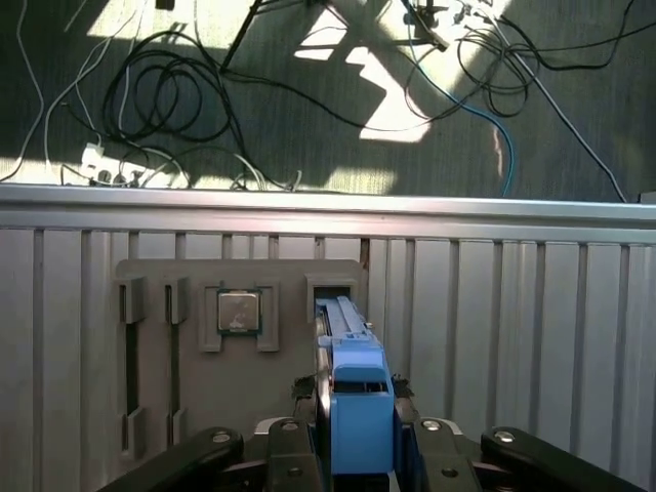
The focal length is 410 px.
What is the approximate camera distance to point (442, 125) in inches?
47.29

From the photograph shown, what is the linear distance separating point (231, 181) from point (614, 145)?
1.165m

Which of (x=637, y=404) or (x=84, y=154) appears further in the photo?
(x=84, y=154)

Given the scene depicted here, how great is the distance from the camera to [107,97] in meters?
1.162

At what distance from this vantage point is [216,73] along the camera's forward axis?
3.843ft

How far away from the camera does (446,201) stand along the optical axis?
14.04 inches

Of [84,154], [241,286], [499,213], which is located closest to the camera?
[241,286]

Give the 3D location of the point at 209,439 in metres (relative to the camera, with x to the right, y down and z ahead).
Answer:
(-0.030, 0.048, 0.102)

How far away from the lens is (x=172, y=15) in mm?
1166

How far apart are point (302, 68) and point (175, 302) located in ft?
3.404

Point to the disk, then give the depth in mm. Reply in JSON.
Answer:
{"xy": [359, 384], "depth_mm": 137}

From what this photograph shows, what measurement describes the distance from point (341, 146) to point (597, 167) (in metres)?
0.784

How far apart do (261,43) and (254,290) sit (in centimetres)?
106.2

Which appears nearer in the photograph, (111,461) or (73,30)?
(111,461)

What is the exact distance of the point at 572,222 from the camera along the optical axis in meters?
0.362

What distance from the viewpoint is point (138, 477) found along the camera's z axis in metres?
0.090

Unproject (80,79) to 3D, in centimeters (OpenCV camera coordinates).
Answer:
(-71.5, -49.6, 115.9)

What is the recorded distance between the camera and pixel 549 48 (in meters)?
1.203

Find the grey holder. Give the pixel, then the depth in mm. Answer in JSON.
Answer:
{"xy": [155, 278], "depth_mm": 335}
